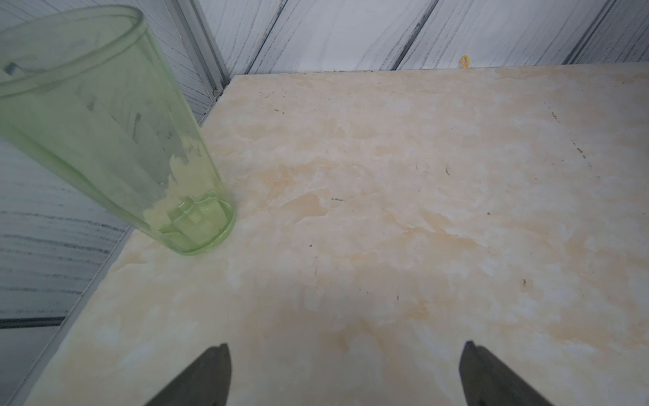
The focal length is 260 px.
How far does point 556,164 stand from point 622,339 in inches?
5.61

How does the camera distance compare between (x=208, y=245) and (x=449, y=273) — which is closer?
(x=449, y=273)

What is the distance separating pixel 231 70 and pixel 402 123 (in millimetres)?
266

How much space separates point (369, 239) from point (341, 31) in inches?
10.96

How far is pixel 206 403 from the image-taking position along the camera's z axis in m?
0.08

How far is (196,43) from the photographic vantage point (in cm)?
35.2

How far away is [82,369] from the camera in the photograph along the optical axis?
16.5 centimetres

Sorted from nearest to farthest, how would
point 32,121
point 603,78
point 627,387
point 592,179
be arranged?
point 32,121
point 627,387
point 592,179
point 603,78

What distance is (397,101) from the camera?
316mm

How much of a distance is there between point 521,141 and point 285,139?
0.796 ft

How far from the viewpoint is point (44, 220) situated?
231 mm

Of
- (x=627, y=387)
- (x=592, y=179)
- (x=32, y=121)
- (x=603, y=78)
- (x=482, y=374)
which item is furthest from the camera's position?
(x=603, y=78)

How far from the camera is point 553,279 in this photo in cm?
16.6

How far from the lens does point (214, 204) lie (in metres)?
0.19

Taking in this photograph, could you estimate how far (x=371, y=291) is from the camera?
174mm

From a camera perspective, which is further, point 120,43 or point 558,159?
point 558,159

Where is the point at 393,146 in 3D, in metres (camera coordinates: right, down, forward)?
(0.072, -0.054, 0.262)

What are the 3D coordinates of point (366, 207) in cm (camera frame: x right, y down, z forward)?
(3.6, 0.4, 21.7)

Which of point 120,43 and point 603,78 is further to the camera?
point 603,78

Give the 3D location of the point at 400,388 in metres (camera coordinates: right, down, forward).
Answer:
(0.042, 0.096, 0.139)

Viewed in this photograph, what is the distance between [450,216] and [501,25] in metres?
0.28

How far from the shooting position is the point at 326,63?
0.38m

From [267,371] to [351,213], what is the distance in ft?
0.39
